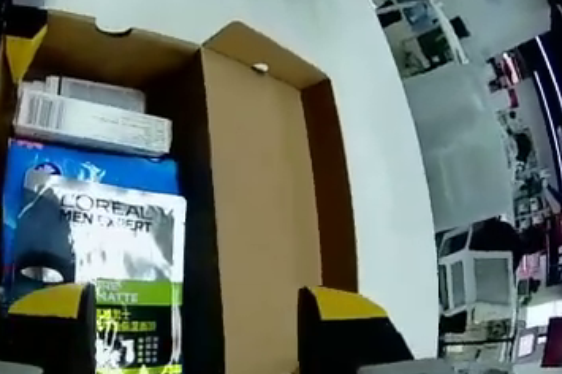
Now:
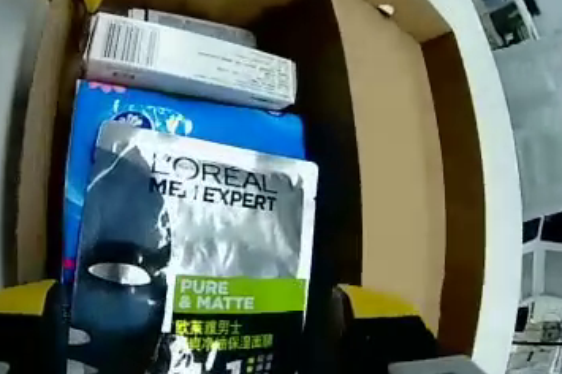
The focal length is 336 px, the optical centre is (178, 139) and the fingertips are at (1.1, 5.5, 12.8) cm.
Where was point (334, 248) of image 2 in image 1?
[200, 259]
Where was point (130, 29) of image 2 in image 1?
[45, 102]
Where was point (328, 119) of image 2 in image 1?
[198, 163]
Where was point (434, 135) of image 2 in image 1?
[307, 168]
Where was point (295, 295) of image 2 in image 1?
[171, 293]
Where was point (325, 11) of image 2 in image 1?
[198, 77]
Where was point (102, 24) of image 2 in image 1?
[25, 98]
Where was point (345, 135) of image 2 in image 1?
[207, 176]
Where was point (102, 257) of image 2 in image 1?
[29, 263]
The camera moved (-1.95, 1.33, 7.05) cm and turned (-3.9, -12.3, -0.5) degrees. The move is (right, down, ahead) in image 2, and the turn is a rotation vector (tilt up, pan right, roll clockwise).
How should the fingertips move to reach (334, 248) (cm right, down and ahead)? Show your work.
In image 1: (200, 259)
Lens distortion: too large to triangulate
Estimated depth ≈ 16.4 cm
Right of the camera ≈ 8.6 cm
Down from the camera ≈ 6.0 cm
Offset = (right, down, depth) - fingertips = (8.6, 6.0, 16.4) - (1.1, 5.5, 12.8) = (7.5, 0.5, 3.6) cm
Would closing now pinch that exact spot? no
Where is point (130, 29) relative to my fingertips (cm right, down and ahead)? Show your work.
In image 1: (45, 102)
Lens distortion: small
Corrected for the turn = (45, 102) rotated by (3.9, 12.3, 0.5) degrees = (123, 81)
Shift in y = 81 - 29 = 52 px
Pixels from centre = 81 - 139 = -58 px
Depth = (focal length * move down - pixels from centre * move ahead) / shift = (336 * 1.33 - (-58) * 7.05) / 52 = (446.88 - (-408.9)) / 52 = 855.78 / 52 = 16.5 cm
Right of the camera ≈ -2.5 cm
Down from the camera ≈ -5.7 cm
Offset = (right, down, depth) - fingertips = (-2.5, -5.7, 16.5) - (1.1, 5.5, 12.8) = (-3.6, -11.2, 3.7) cm
Would closing now pinch that exact spot? no
